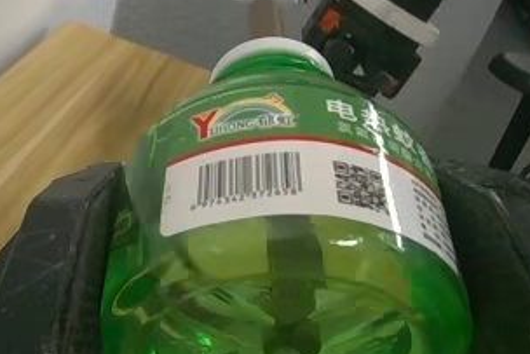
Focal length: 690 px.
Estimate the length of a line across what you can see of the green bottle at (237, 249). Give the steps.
True span ≈ 3.8 cm
Opposite edges: (105, 284), (438, 198)
Apparent span = sqrt((438 - 105)^2 + (284 - 198)^2) = 344 px
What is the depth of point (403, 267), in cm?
6.9
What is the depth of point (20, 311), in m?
0.064
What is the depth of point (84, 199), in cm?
8.0
